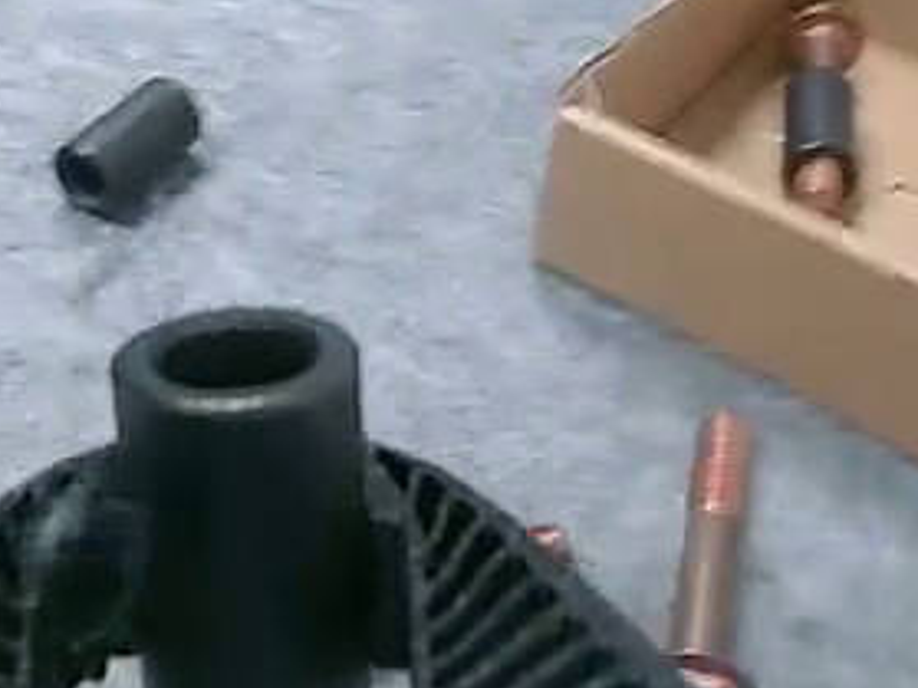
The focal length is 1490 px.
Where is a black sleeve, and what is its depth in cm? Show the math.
Position in the image: (241, 544)
Edge pixels: (146, 567), (369, 545)
Apparent span = √((369 - 146)² + (567 - 545)²) = 224 px
Real span ≈ 1.9 cm
Distance = focal length · real span / apparent span = 1490 · 1.9 / 224 = 12.6 cm
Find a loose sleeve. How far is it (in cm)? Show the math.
Position in the image: (126, 146)
Edge pixels: (72, 204), (191, 96)
Apparent span = √((191 - 72)² + (204 - 96)²) = 161 px
Real span ≈ 3.7 cm
Distance = focal length · real span / apparent span = 1490 · 3.7 / 161 = 34.2 cm
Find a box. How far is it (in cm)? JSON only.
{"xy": [860, 337], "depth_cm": 28.1}
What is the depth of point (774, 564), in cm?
26.6
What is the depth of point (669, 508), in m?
0.274
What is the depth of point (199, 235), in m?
0.325
